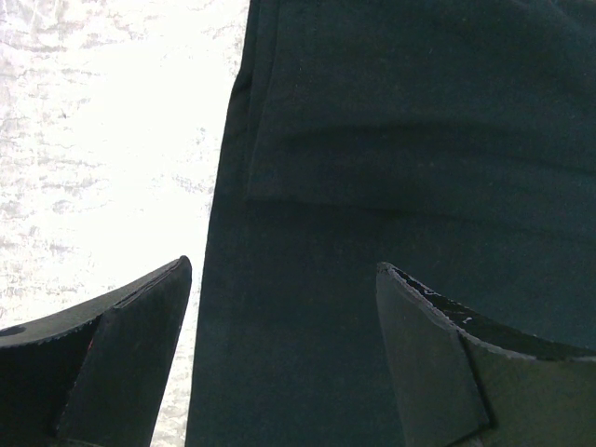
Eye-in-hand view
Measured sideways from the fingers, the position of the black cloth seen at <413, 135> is 74 mm right.
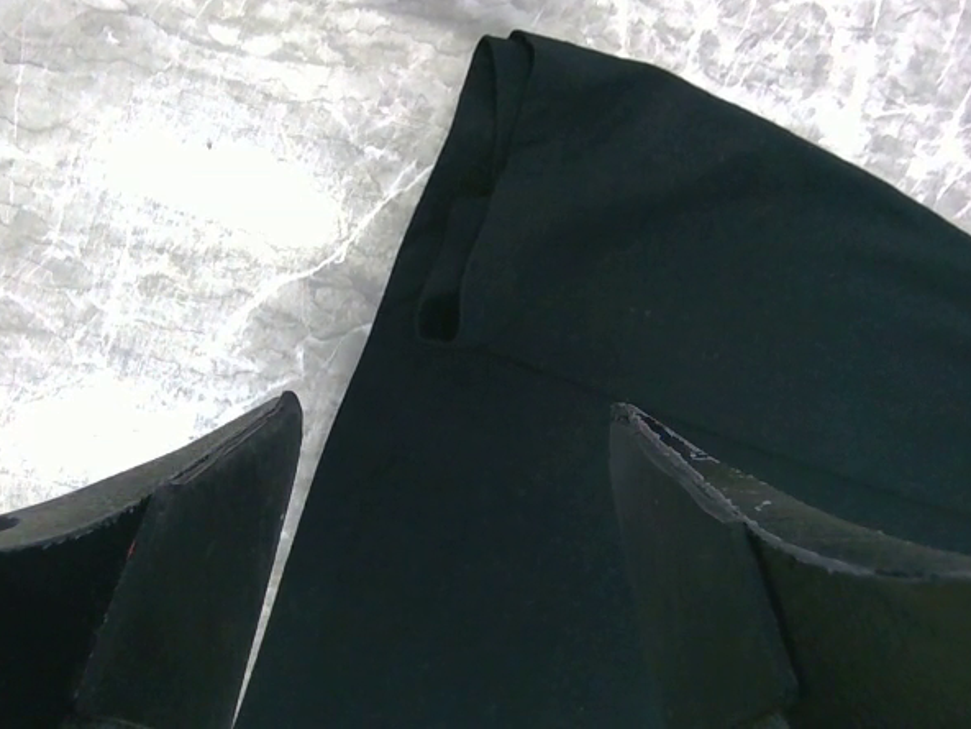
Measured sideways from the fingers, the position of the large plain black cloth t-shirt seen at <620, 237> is 64 mm right.
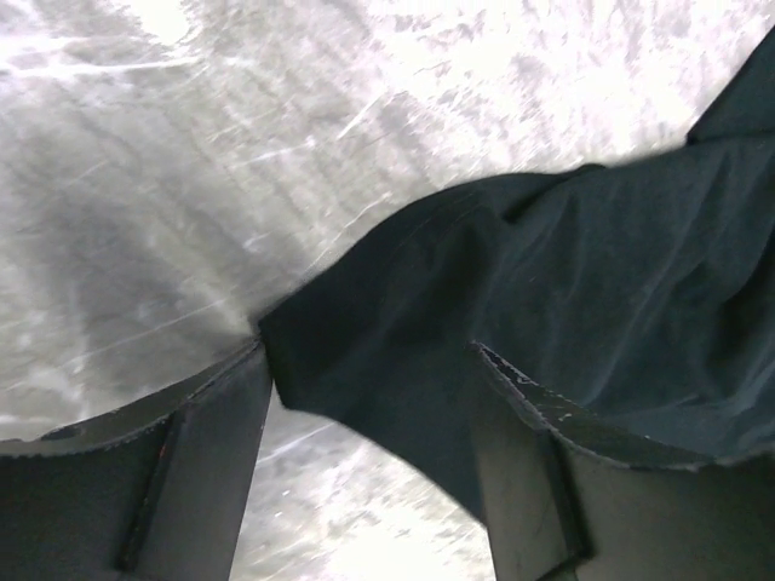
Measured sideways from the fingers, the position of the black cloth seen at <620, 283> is 111 mm right.
